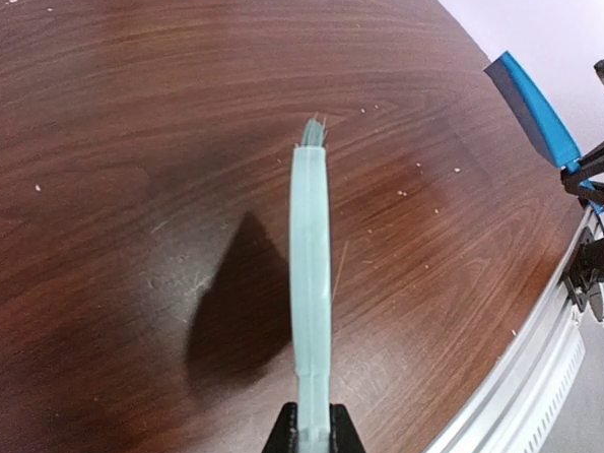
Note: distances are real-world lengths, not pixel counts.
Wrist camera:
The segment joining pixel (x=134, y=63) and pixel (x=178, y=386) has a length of 9.5 inches.
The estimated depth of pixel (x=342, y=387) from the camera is 8.0 inches.
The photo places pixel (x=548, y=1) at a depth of 17.6 inches.
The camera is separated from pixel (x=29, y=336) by 5.6 inches.
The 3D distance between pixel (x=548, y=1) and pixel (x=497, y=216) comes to 20.1 inches.
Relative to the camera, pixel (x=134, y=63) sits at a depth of 9.3 inches.
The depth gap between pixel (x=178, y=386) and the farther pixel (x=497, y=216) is 7.1 inches.
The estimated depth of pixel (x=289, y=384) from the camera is 7.6 inches.
